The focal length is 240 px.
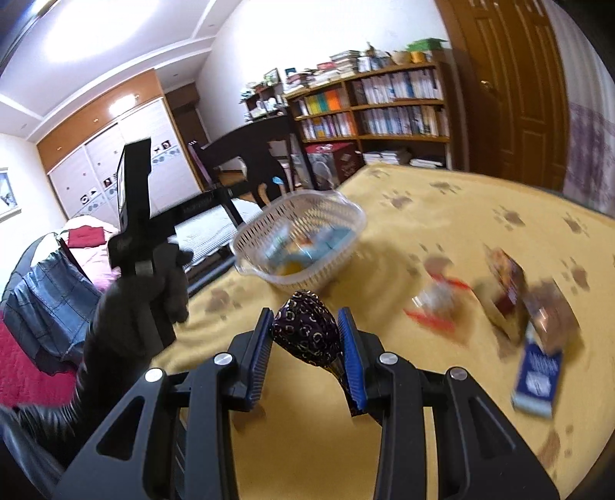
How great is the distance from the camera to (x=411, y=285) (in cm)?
27.6

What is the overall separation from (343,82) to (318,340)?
6.434 ft

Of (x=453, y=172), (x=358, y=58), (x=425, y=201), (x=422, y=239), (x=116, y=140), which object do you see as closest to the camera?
(x=422, y=239)

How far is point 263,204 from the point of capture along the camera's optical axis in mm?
841

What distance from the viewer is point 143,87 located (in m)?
2.44

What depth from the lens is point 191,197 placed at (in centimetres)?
19.2

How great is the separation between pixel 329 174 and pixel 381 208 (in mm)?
1572

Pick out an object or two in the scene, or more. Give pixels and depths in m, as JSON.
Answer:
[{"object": "purple foil-wrapped sweet", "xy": [308, 331], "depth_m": 0.104}]

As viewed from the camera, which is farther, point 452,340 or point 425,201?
point 425,201

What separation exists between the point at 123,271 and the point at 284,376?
195 mm

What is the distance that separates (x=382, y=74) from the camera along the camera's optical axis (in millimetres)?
1270

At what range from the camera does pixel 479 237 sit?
0.29 meters

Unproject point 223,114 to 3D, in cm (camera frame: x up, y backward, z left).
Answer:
(263.1, -372.3, 155.2)

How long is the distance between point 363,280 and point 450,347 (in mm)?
145

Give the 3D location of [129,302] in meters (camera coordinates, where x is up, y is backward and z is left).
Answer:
(-0.047, -0.177, 0.168)

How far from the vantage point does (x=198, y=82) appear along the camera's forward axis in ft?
12.45

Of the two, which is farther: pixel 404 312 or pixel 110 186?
pixel 110 186

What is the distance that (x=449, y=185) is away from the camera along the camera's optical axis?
415 millimetres
